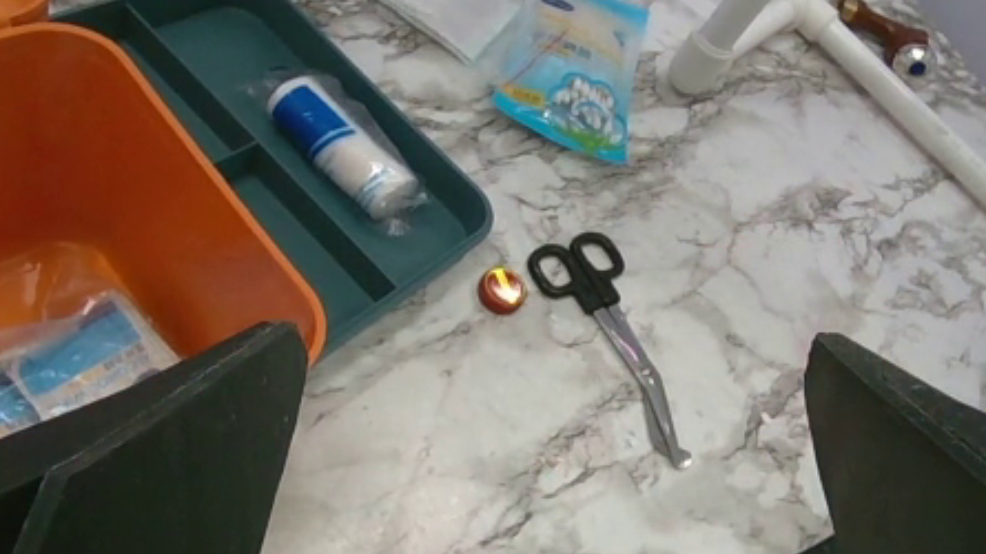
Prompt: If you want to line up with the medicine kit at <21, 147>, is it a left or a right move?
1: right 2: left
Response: 2

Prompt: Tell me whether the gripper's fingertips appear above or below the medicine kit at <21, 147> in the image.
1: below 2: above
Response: 1

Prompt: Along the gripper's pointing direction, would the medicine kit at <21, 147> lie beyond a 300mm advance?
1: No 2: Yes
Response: 1

